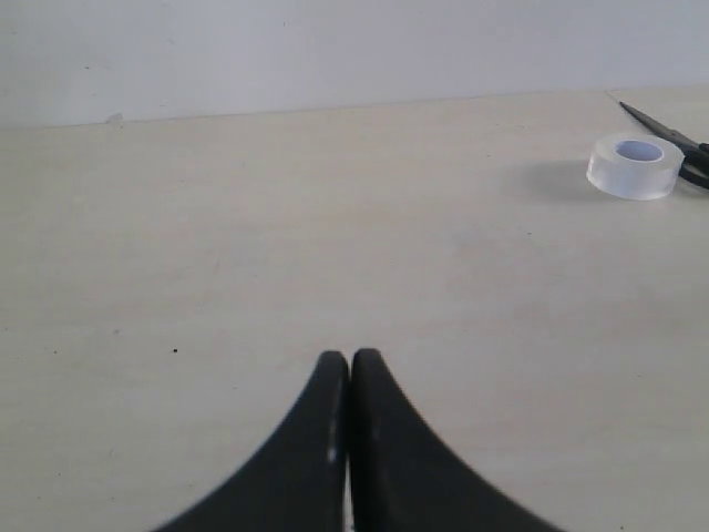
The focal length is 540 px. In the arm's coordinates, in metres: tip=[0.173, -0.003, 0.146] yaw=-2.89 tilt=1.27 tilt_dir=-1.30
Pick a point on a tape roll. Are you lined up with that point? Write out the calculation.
Tape roll: pixel (635, 165)
Where the gripper would land, going straight down: below the image
Error right in the image ≈ 0.237 m
Error up in the image ≈ 0.336 m
Image right, in the arm's axes = (cos(yaw), sin(yaw)) = (cos(-2.89), sin(-2.89)) = (-0.969, -0.249)
Image up, in the arm's axes = (-sin(yaw), cos(yaw)) = (0.249, -0.969)
Move = error right * image right + error up * image up = 0.237 * (-0.969, -0.249) + 0.336 * (0.249, -0.969) = (-0.146, -0.385) m
Target = tip + move = (0.173, -0.003) + (-0.146, -0.385) = (0.027, -0.388) m
Length of the move = sqrt((-0.146)^2 + (-0.385)^2) = 0.412 m
Lined up (within 0.02 m)? 0.412 >= 0.02, so no
